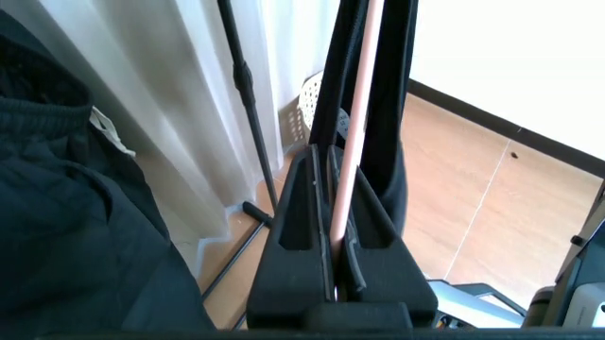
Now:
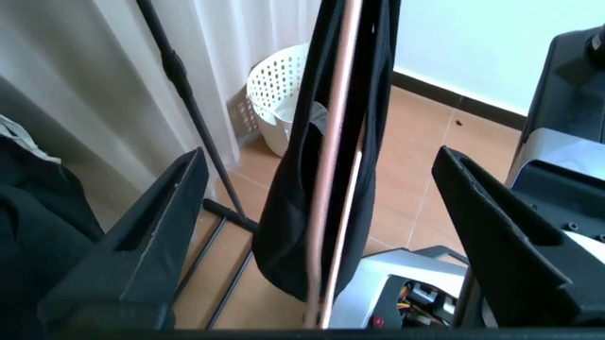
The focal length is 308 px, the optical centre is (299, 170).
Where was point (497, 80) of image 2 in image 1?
[563, 114]
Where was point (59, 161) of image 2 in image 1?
[133, 155]
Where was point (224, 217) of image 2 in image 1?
[262, 222]
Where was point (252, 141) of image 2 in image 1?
[297, 150]
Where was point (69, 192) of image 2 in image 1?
[139, 184]
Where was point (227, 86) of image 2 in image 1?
[280, 96]
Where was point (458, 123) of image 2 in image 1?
[514, 155]
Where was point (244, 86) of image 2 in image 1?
[296, 97]
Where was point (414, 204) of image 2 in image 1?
[457, 235]
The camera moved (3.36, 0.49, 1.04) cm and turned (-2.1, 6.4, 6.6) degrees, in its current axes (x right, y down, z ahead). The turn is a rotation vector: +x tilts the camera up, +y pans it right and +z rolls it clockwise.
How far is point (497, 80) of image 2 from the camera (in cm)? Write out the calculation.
Same point in image 1: (563, 114)
Lens distortion: small
Corrected for the turn = (563, 114) rotated by (2.1, -6.4, -6.6) degrees = (502, 81)
Shift in x = 502 - 497 = 5 px, too small to triangulate
Depth by eye ≈ 132.4 cm
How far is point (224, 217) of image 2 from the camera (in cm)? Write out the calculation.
Same point in image 1: (262, 222)
Lens distortion: small
Corrected for the turn = (262, 222) rotated by (2.1, -6.4, -6.6) degrees = (233, 217)
Shift in x = 233 - 224 = 9 px, too small to triangulate
Depth by eye ≈ 124.7 cm
